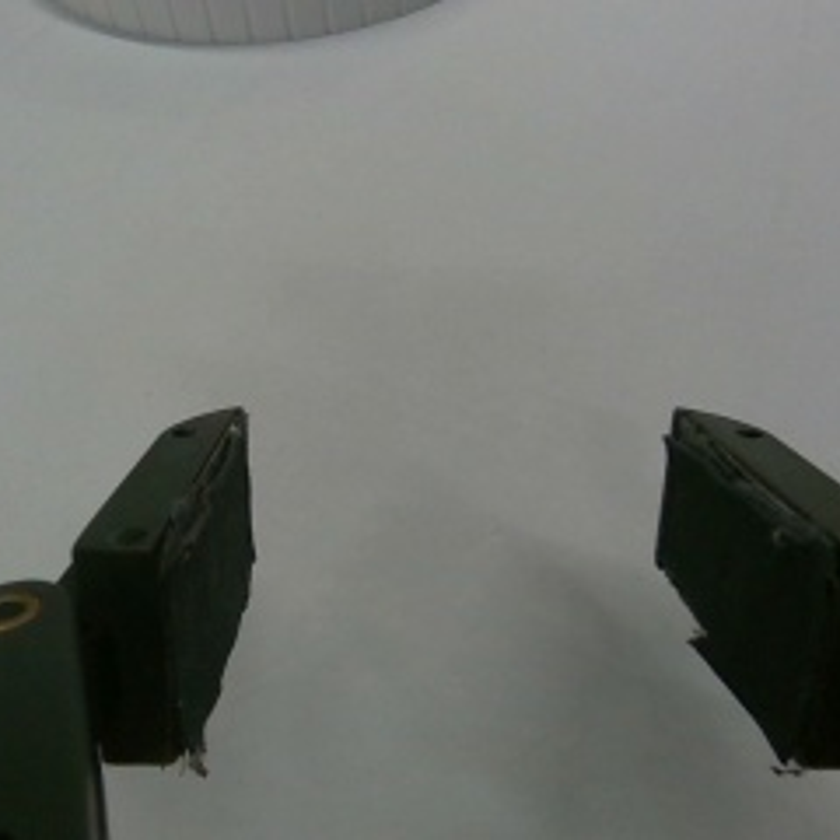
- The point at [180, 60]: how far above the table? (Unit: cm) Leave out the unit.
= 0.0
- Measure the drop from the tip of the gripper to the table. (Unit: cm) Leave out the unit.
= 2.0
